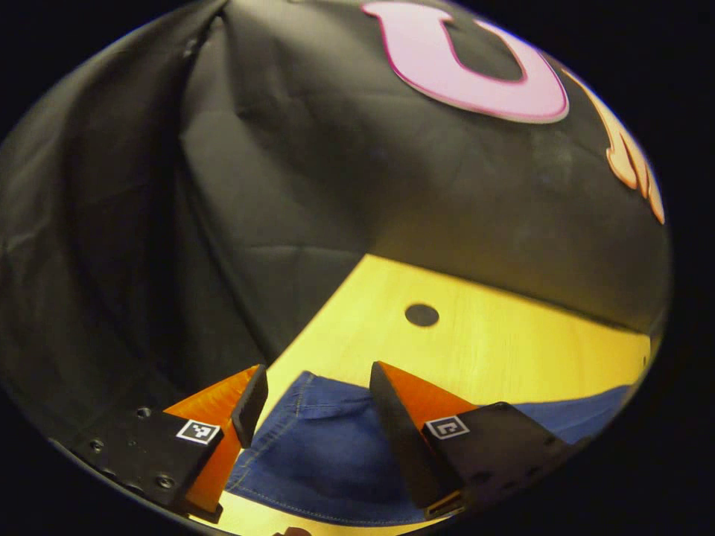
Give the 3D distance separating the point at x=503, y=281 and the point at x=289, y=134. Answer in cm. The distance is about 63.8 cm.
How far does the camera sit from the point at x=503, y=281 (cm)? Looks like 49.7 cm.
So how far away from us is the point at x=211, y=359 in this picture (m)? Somewhere near 0.598 m.
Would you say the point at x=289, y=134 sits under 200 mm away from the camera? no
